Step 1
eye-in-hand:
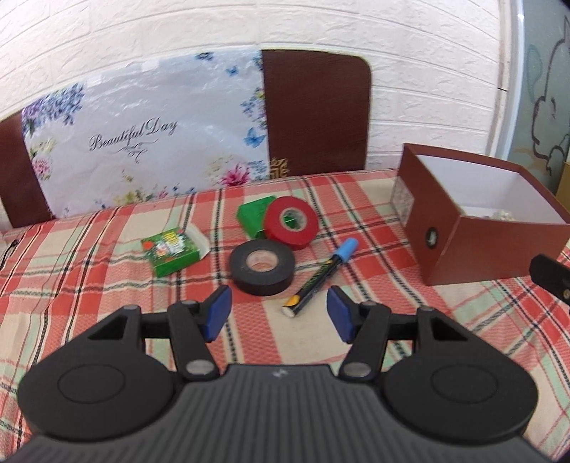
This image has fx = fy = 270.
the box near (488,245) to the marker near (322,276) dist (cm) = 18.8
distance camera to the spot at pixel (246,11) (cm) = 31.9
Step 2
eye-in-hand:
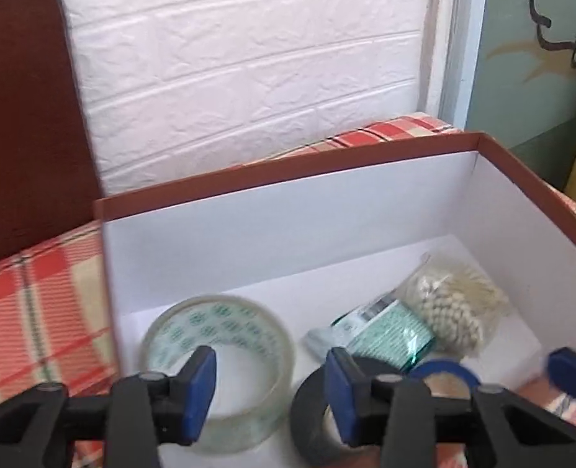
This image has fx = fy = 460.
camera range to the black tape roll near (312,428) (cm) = 23.5
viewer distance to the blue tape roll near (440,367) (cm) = 26.0
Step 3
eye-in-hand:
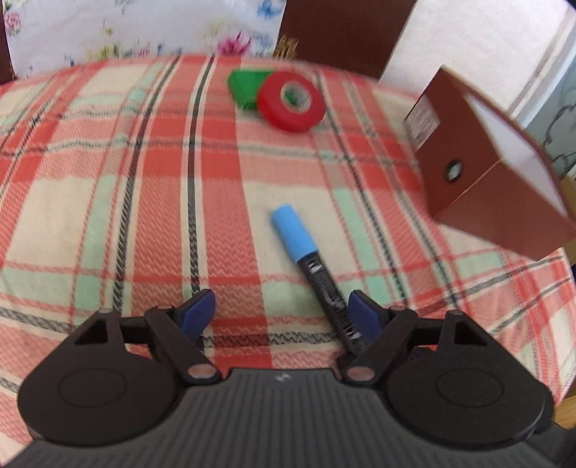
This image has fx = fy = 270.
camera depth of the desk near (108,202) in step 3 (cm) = 16.1
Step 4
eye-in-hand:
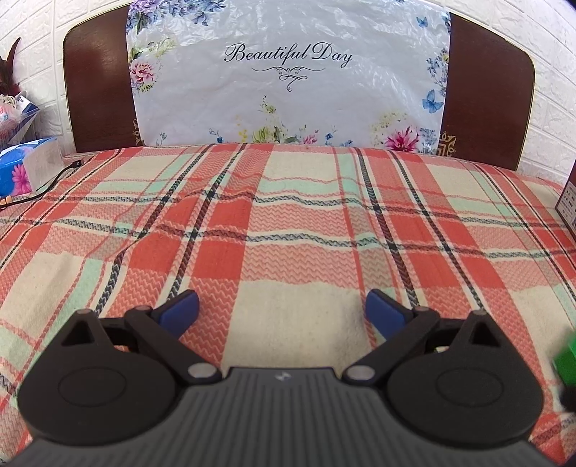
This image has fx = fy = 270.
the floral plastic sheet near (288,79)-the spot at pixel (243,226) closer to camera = spot at pixel (243,226)
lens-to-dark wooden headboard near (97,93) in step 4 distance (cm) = 31.4
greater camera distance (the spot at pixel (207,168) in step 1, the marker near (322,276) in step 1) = spot at pixel (207,168) in step 1
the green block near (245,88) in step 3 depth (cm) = 24.4
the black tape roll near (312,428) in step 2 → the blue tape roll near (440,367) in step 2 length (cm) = 8.6
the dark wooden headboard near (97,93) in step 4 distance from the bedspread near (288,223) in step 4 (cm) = 38.6
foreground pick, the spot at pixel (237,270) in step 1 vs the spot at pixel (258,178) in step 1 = spot at pixel (237,270) in step 1
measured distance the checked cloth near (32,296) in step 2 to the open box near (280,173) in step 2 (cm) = 21.3
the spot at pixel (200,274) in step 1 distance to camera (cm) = 28.8
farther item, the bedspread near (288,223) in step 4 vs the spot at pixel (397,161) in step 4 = spot at pixel (397,161) in step 4
